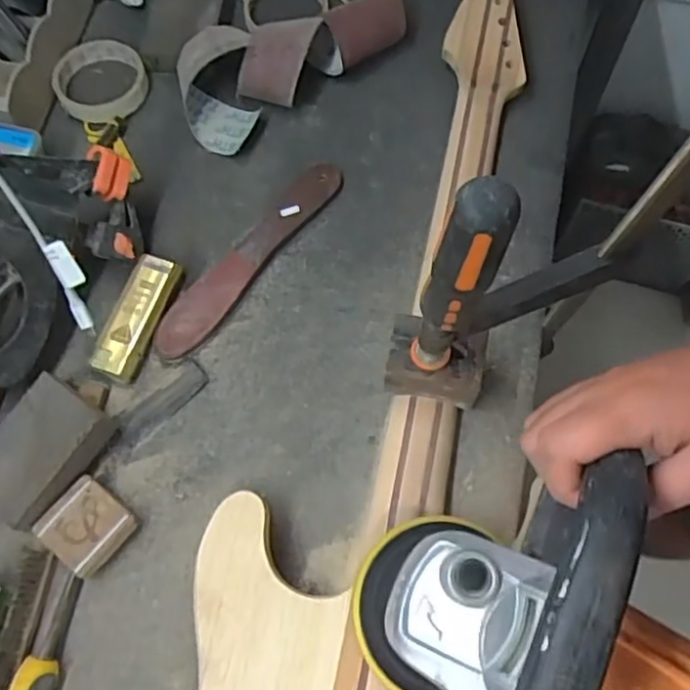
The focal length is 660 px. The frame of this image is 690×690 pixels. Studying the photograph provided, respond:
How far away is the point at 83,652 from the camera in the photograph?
1.576ft

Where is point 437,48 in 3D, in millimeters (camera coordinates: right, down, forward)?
(90, -290, 644)

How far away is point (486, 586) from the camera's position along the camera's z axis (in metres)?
0.35

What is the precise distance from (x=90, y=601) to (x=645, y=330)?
49.43 inches

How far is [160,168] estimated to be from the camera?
613 mm

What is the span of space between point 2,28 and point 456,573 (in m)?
0.61

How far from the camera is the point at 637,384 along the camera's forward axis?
0.33 m

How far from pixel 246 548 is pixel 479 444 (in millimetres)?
201

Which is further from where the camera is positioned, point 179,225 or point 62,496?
point 179,225

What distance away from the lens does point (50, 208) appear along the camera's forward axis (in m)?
0.51

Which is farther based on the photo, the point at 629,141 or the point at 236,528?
the point at 629,141

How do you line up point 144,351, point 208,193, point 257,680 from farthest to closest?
point 208,193
point 144,351
point 257,680

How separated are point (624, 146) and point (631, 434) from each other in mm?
1067

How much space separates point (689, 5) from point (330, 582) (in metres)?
1.04

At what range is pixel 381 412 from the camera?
53.8 centimetres

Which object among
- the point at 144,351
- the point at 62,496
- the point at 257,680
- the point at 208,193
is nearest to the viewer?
the point at 257,680

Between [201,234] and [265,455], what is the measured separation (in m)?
0.21

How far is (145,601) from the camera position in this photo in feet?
1.60

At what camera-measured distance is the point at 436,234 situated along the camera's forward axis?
22.60 inches

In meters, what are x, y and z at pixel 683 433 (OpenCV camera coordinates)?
(0.163, 0.043, 0.316)

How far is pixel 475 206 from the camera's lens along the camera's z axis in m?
0.29

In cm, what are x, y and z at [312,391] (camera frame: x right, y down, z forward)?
(-2.7, 3.8, 54.3)

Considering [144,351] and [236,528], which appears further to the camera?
[144,351]
